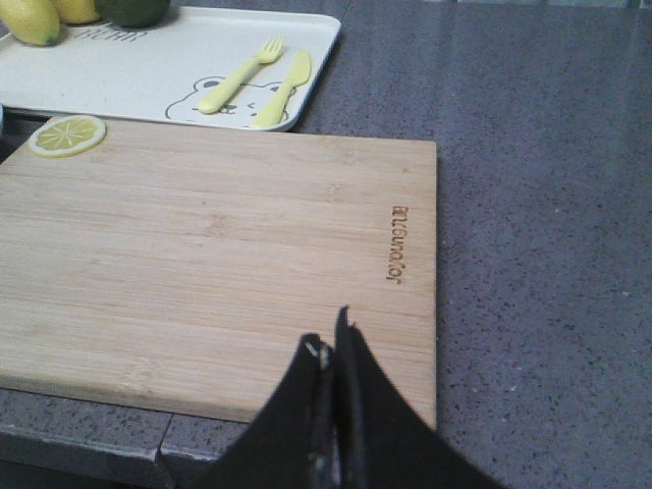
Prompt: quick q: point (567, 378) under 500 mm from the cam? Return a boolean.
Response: true

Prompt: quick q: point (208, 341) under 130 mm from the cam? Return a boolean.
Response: false

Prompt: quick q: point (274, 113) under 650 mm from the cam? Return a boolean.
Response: true

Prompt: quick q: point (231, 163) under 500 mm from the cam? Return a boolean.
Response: true

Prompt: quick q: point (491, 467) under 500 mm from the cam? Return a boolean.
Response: true

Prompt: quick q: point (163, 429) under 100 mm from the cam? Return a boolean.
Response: false

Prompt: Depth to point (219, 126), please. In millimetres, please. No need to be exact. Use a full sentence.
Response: Relative to the camera, point (219, 126) sits at a depth of 441 mm.

